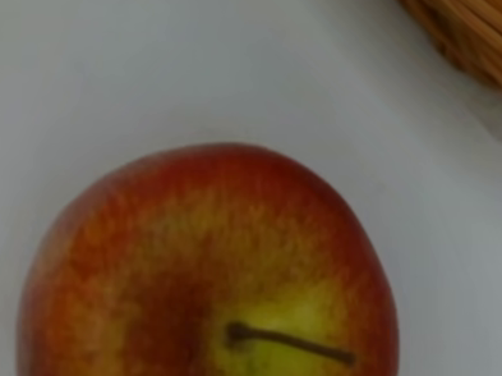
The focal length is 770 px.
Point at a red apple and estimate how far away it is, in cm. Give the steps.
Position in the image: (203, 326)
Endpoints: (18, 318), (396, 318)
Apparent size = 396 − 18 = 378 px
Actual size ≈ 7.5 cm
Distance = focal length × actual size / apparent size = 770 × 7.5 / 378 = 15.3 cm
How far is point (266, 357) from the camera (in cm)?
14.2
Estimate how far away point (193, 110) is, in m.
0.210
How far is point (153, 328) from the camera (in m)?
0.135
